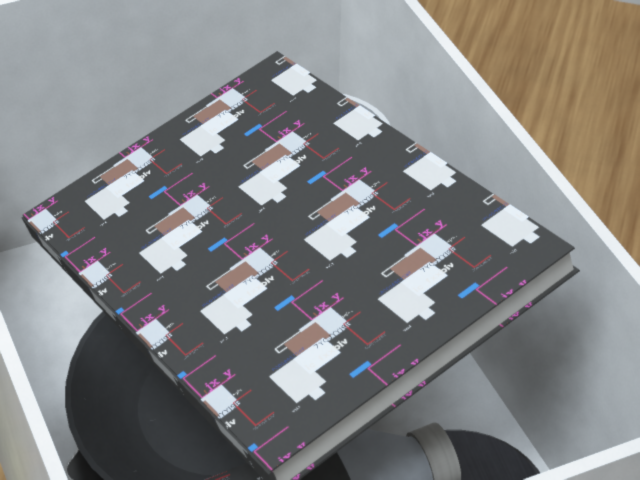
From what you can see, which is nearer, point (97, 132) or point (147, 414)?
point (147, 414)

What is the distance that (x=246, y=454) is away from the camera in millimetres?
591

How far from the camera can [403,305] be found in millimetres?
620

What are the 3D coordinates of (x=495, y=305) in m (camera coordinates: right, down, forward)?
(0.069, 0.026, 0.606)

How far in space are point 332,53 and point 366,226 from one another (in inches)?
10.00

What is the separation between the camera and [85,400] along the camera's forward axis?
0.770 m

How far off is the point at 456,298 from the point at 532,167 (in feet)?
0.370

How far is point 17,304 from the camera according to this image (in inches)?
33.74

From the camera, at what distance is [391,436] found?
27.08 inches

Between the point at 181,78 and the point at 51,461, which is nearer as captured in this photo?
the point at 51,461

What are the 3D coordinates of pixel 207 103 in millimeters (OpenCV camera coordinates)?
(-56, -68, 761)

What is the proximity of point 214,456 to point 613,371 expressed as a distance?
8.13 inches

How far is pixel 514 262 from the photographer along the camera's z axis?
62.0 cm

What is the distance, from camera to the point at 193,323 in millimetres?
646

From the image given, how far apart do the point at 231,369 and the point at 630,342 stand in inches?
6.88

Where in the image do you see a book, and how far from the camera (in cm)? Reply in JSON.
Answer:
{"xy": [295, 262], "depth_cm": 65.7}

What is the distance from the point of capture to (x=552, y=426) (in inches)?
29.92

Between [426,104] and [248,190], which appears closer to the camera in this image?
[248,190]
